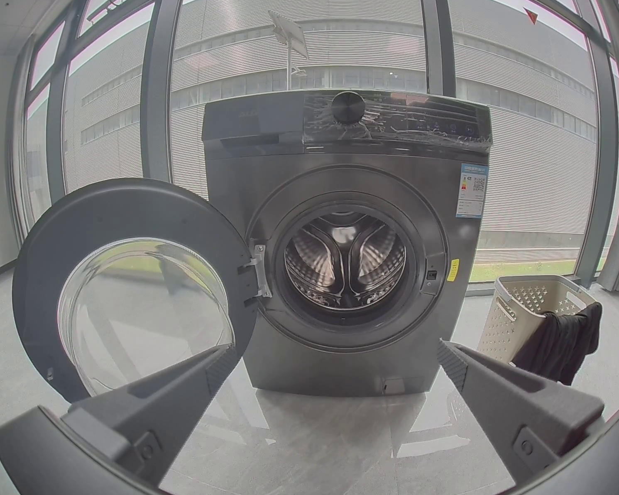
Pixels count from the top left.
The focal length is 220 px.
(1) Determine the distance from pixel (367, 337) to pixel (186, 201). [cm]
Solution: 48.6 cm
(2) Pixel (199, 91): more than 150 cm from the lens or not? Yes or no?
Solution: no
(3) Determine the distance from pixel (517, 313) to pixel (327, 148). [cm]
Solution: 68.1 cm
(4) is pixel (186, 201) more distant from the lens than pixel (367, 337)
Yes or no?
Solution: no
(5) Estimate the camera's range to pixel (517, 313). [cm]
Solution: 43.9 cm
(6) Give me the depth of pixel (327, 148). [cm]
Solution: 35.9 cm
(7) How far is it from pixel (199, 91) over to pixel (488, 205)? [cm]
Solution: 169.0 cm
